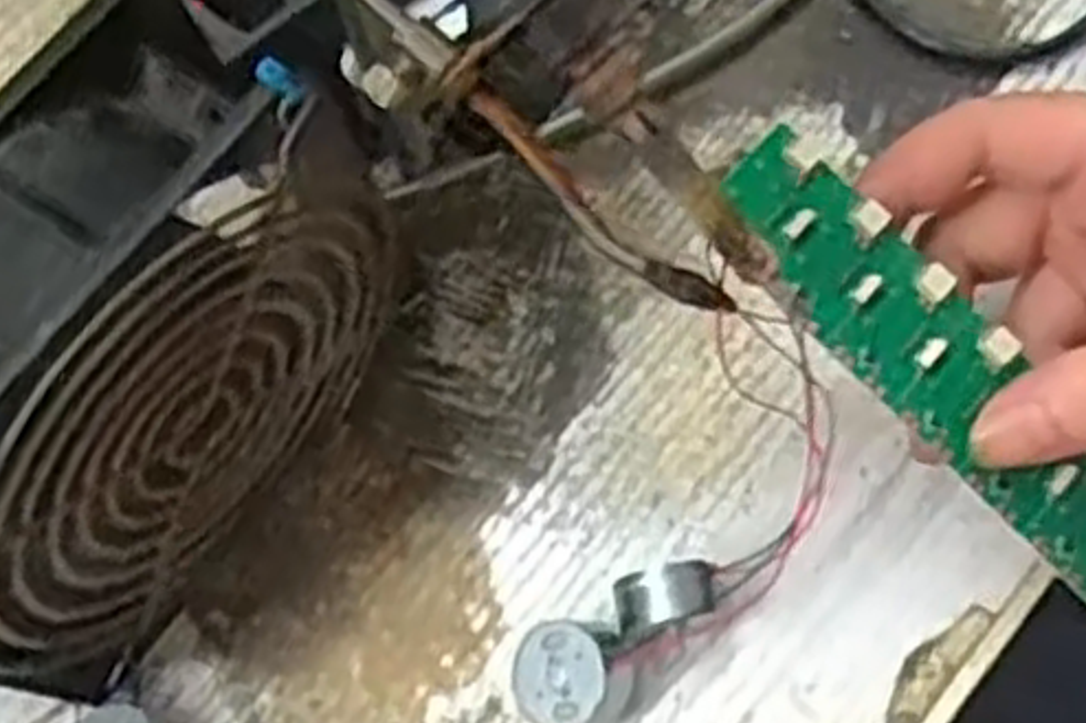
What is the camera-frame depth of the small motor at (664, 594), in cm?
33.6
